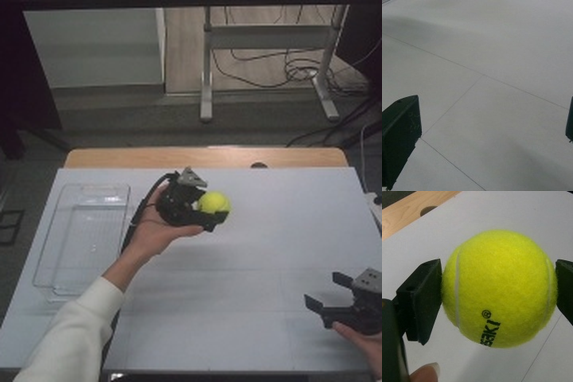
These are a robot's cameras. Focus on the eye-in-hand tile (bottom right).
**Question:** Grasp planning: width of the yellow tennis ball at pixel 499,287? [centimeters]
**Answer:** 6.6 centimeters

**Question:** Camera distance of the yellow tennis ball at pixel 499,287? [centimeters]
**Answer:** 8.4 centimeters

